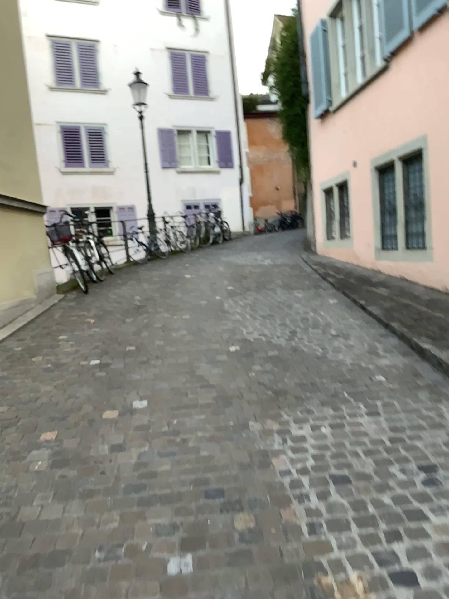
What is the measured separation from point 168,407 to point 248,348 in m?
1.23

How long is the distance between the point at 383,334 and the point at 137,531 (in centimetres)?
302

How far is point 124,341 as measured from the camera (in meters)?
4.59

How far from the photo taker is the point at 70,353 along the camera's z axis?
14.2ft

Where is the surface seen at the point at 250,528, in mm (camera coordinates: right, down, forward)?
(106, 937, 1995)

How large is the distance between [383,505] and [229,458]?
2.54 ft

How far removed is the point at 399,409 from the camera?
2.92 metres

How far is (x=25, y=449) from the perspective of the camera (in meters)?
2.71

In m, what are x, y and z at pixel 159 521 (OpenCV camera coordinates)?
(-0.27, 0.94, 2.07)

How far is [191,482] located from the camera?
233 cm

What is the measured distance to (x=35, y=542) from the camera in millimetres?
1988

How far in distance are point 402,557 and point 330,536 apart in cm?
27

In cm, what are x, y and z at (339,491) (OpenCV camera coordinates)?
(51, 87, 219)

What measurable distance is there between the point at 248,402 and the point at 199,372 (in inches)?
27.0

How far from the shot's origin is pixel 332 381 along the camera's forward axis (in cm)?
342

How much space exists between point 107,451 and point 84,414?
54 centimetres

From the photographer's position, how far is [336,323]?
4738 millimetres

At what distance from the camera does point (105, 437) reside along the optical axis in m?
2.79
